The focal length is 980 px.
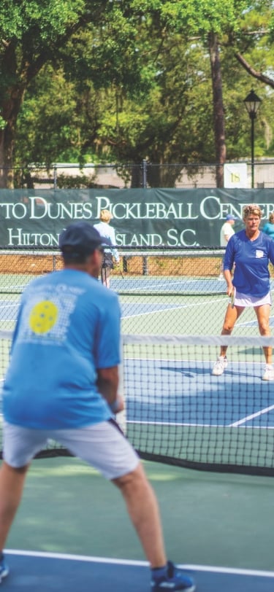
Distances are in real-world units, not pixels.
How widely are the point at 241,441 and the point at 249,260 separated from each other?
3029 mm

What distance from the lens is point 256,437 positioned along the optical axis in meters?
7.77

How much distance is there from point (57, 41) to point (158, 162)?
20.3m

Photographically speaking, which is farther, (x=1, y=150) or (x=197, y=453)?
(x=1, y=150)

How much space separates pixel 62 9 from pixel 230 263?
1765 cm

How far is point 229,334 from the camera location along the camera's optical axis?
10766 millimetres

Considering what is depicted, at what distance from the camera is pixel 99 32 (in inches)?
1273

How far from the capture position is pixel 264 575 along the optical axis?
15.7 feet

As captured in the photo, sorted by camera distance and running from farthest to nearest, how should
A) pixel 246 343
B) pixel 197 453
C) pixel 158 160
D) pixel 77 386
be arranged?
pixel 158 160 > pixel 197 453 > pixel 246 343 > pixel 77 386

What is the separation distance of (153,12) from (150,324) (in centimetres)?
1526

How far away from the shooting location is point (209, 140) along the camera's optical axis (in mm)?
48625

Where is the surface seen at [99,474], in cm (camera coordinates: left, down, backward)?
(26, 125, -683)

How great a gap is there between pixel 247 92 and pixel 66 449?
147ft

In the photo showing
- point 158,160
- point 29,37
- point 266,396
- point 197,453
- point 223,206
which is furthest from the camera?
point 158,160

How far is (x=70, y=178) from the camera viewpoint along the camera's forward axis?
43.3m

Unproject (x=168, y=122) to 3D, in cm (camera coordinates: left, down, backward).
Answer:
(-151, -840, -4719)

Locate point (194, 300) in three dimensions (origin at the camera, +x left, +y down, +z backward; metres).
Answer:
(-1.14, 0.09, -19.42)

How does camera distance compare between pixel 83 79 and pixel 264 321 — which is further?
pixel 83 79

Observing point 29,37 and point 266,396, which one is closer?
point 266,396

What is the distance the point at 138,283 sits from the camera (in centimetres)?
2223

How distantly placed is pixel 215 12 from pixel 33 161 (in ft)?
67.7

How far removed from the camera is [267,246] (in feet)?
33.8

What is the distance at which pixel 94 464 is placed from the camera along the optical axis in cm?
426
